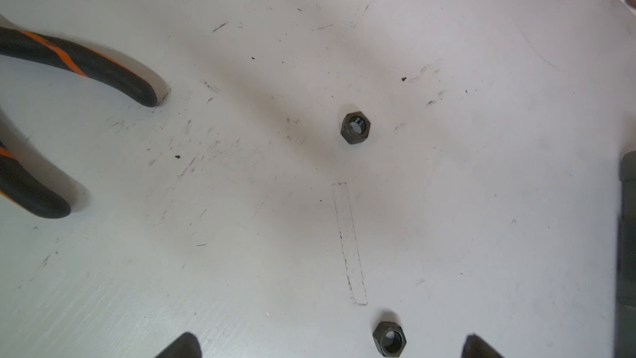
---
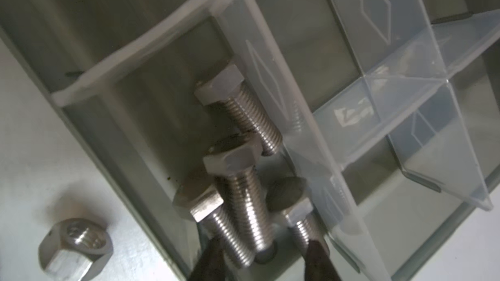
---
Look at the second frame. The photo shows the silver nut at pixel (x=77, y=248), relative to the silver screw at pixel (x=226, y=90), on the left.
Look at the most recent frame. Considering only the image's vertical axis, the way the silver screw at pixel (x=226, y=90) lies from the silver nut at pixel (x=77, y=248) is up.
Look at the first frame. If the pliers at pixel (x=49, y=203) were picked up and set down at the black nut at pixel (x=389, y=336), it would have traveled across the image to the right.
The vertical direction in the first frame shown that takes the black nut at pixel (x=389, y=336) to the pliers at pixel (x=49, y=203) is up.
